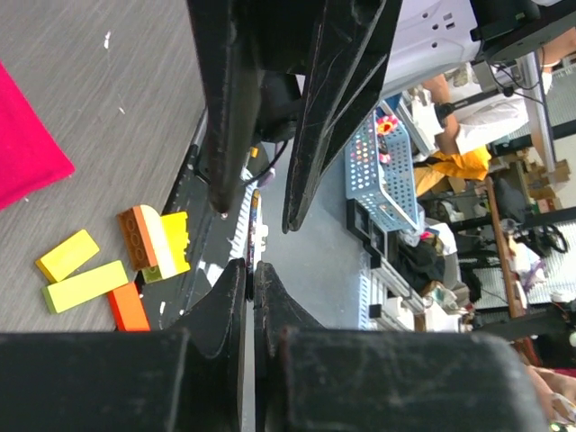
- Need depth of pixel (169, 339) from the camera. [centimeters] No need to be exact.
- The camera is 3 centimeters from pixel (169, 339).
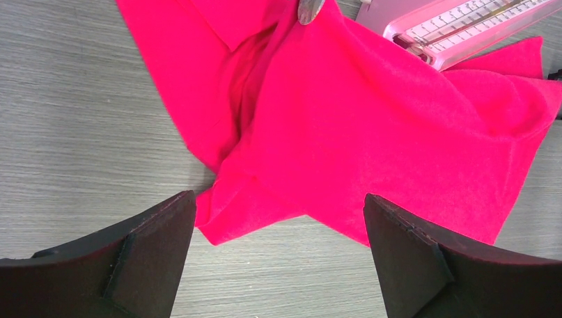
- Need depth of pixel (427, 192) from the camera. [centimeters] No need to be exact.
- The camera is 41 centimeters from pixel (427, 192).
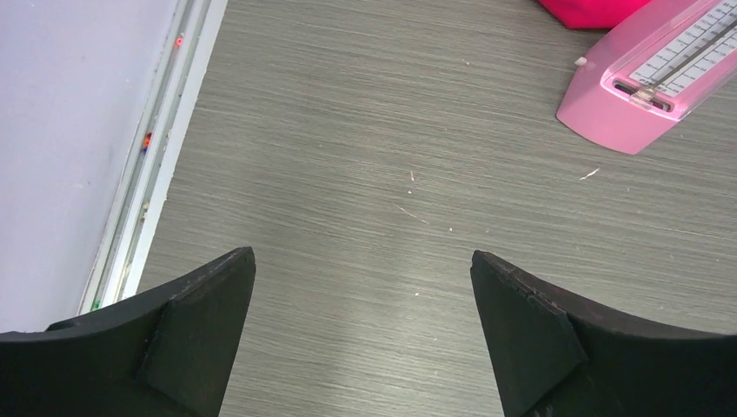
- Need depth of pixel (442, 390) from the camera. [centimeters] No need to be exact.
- The camera is 35 centimeters from pixel (442, 390).
